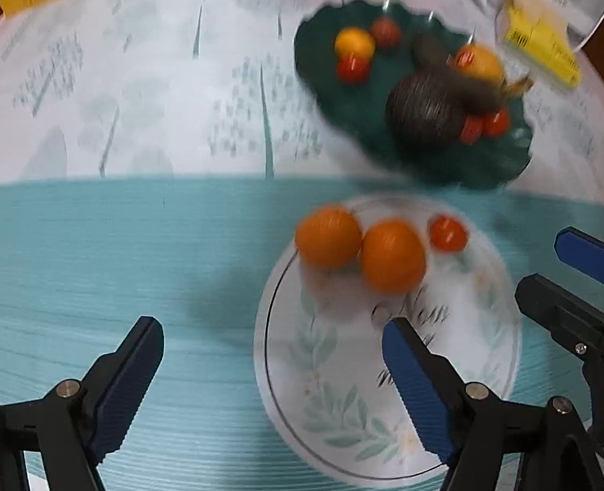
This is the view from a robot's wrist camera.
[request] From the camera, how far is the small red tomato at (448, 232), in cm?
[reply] 21.0 cm
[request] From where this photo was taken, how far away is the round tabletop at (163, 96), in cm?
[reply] 23.9 cm
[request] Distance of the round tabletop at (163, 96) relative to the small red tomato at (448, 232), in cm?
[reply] 24.5 cm
